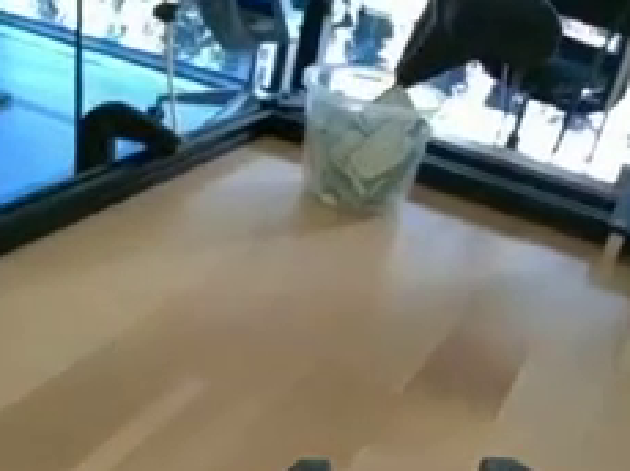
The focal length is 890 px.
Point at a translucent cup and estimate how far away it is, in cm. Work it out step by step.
Position in the image: (368, 124)
Edges: (305, 139), (428, 139)
Apparent span = 428 - 305 = 123 px
True span ~ 8.9 cm
Distance = focal length * true span / apparent span = 890 * 8.9 / 123 = 64.4 cm
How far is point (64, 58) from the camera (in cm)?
353.1
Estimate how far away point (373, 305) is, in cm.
54.5
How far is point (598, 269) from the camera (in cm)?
65.4
